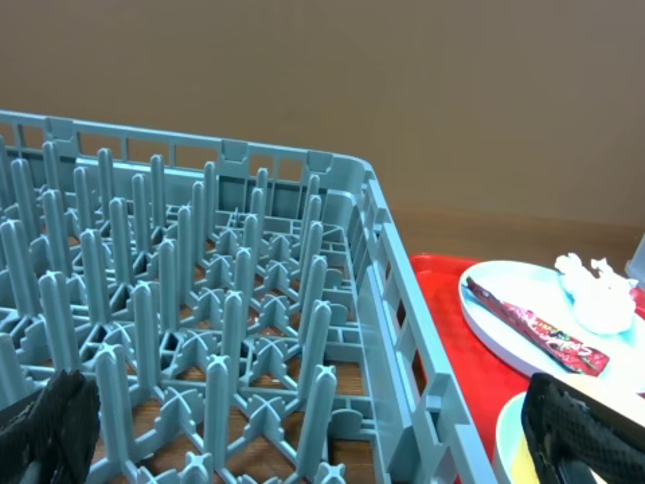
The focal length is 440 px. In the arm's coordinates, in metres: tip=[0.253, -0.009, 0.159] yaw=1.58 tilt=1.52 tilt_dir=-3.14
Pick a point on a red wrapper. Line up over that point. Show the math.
Red wrapper: at (577, 356)
Going straight down, the gripper lands: below the image
Offset right in the image ~ 0.254 m
Offset up in the image ~ 0.212 m
Image right, in the arm's axes = (cos(yaw), sin(yaw)) = (cos(1.58), sin(1.58)) = (-0.009, 1.000)
Image up, in the arm's axes = (-sin(yaw), cos(yaw)) = (-1.000, -0.009)
Move = offset right * image right + offset up * image up = 0.254 * (-0.009, 1.000) + 0.212 * (-1.000, -0.009) = (-0.214, 0.252) m
Goal = tip + move = (0.253, -0.009) + (-0.214, 0.252) = (0.039, 0.243) m
Length of the move = sqrt((-0.214)**2 + 0.252**2) = 0.331 m
Lined up to begin with (within 0.02 m)? 0.331 >= 0.02, so no
